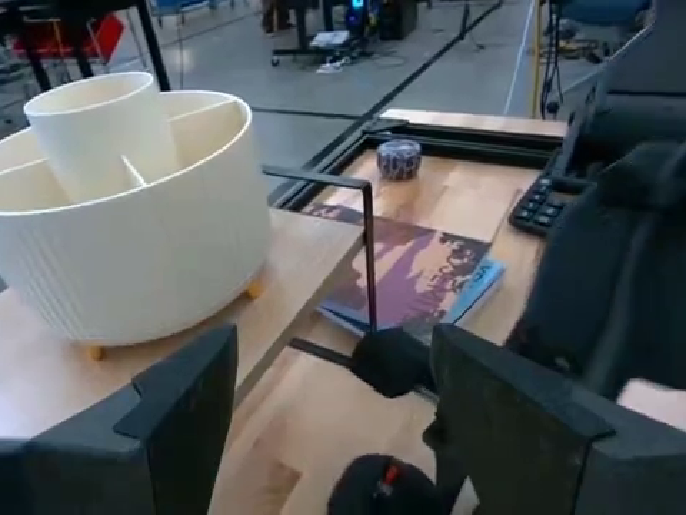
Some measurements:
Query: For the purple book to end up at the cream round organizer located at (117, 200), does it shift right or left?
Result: Left
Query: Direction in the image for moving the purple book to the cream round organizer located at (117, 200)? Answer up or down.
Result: Up
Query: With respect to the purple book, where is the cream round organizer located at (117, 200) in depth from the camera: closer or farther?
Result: Closer
